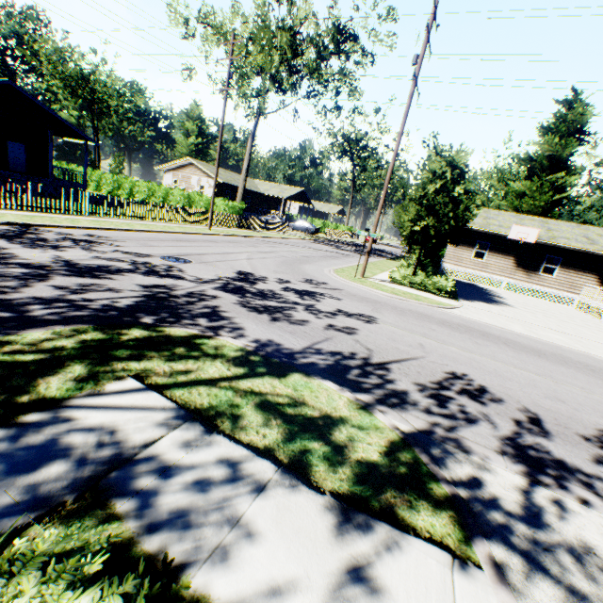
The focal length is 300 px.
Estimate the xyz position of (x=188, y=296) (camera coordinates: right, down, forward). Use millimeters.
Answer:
(-2831, -130, 7582)

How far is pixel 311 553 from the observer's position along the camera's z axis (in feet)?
7.64

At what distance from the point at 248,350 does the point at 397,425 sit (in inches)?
105

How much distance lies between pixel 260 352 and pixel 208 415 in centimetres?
187

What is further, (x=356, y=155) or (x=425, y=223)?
(x=356, y=155)

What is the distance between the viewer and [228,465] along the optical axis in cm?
293

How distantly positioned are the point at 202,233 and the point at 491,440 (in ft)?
60.9

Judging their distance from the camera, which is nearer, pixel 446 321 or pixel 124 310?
pixel 124 310

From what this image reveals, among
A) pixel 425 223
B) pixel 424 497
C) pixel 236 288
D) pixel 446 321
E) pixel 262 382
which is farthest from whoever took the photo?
pixel 425 223

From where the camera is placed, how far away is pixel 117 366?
13.3 ft

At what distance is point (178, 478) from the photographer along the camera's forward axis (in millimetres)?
2701

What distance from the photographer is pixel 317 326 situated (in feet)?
24.7

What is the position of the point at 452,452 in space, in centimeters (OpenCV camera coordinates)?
(198, 198, 395)

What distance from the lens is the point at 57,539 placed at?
1834 millimetres

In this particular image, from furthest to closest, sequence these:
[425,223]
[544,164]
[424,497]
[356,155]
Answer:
[356,155], [544,164], [425,223], [424,497]

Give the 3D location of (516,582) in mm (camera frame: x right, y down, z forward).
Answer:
(1777, 2321, 2488)

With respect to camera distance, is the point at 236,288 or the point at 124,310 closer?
the point at 124,310

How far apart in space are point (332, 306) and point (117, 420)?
704 cm

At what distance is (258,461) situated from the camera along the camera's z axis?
3.06m

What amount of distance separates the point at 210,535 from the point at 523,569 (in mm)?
2686

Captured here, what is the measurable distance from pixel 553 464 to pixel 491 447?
821mm

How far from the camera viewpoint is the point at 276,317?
7.51 meters

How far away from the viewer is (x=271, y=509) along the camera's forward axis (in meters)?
2.60
